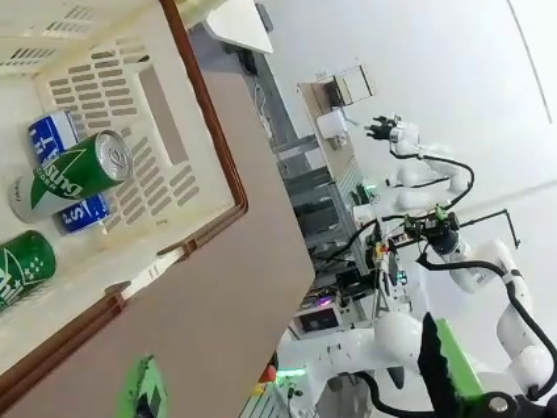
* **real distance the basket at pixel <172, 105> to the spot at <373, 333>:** 84.5 centimeters
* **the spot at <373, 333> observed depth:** 113.3 centimeters
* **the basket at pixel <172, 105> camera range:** 48.6 centimeters
